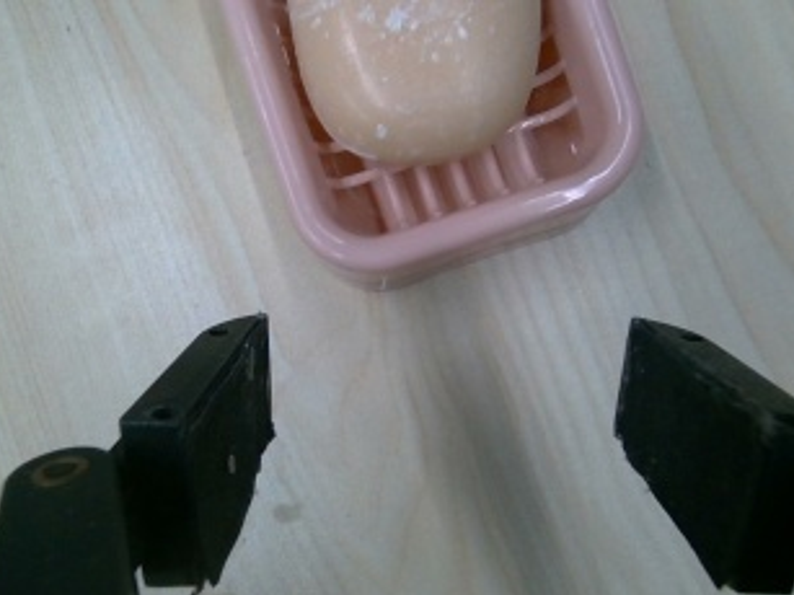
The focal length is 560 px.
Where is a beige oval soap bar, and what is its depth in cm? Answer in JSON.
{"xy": [415, 65], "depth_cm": 11.4}
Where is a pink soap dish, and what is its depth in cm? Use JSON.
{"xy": [397, 223], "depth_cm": 12.8}
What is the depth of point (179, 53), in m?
0.16
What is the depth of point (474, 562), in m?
0.16
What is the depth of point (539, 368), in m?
0.16
